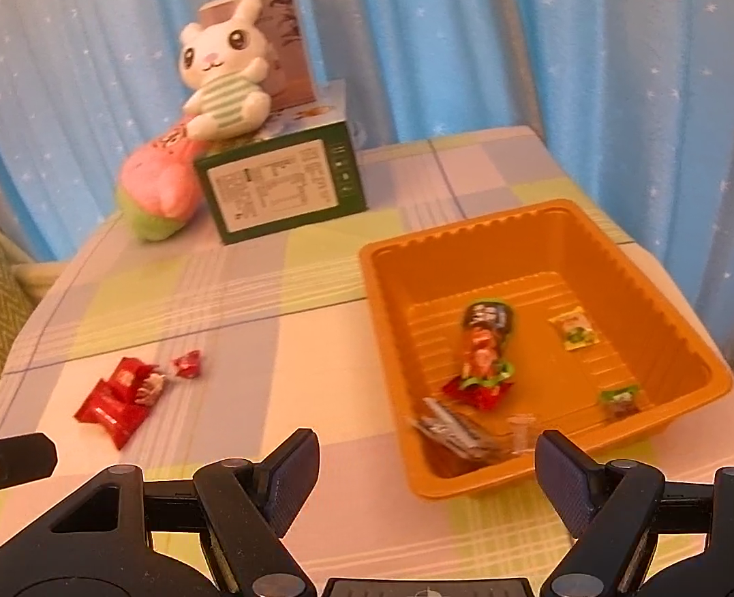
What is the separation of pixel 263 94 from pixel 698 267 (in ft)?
3.12

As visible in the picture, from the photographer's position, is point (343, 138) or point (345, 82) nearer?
point (343, 138)

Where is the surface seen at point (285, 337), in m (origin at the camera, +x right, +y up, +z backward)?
(-0.080, -0.037, -0.496)

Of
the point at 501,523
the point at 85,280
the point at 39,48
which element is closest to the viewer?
the point at 501,523

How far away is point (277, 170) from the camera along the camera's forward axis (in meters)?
0.62

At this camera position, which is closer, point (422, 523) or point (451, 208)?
point (422, 523)

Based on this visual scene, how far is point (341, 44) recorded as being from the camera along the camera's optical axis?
767 mm

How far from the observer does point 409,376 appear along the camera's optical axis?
35.1 cm

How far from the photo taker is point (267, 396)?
440mm

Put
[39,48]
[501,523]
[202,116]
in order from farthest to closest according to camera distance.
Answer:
[39,48] → [202,116] → [501,523]

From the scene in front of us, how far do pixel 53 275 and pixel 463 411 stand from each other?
4.204ft

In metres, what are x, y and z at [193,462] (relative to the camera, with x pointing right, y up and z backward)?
(-0.147, -0.135, -0.396)

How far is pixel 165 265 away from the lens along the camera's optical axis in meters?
0.67

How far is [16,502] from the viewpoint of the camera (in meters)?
0.39

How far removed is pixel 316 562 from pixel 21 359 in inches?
20.77

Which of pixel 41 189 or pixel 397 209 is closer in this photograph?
pixel 397 209

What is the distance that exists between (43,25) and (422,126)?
0.94 metres

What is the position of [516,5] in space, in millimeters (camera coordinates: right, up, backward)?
(214, 450, -666)

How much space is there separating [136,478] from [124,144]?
1.20m

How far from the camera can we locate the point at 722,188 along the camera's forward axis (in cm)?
82.6

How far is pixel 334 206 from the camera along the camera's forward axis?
0.65 m

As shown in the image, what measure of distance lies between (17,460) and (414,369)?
29.1 cm

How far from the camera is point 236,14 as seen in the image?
587mm
